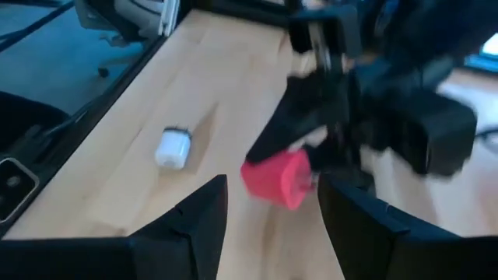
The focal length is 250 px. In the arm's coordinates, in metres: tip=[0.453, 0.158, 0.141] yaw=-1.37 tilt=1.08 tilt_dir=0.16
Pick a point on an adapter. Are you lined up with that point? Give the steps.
Adapter: at (277, 179)
Where the gripper would land if lowered vertically: (252, 272)
Offset right in the picture ≈ 0.008 m
Offset up in the picture ≈ 0.031 m
Picture right, in the arm's axes = (cos(yaw), sin(yaw)) = (cos(-1.37), sin(-1.37)) = (0.199, -0.980)
Picture up, in the arm's axes = (-sin(yaw), cos(yaw)) = (0.980, 0.199)
Move = offset right · picture right + offset up · picture up = 0.008 · (0.199, -0.980) + 0.031 · (0.980, 0.199) = (0.032, -0.002) m
Goal = tip + move = (0.453, 0.158) + (0.032, -0.002) = (0.485, 0.156) m
Distance to move = √(0.032² + (-0.002)²) = 0.032 m
Lined up (within 0.02 m)? 0.032 ≥ 0.02, so no
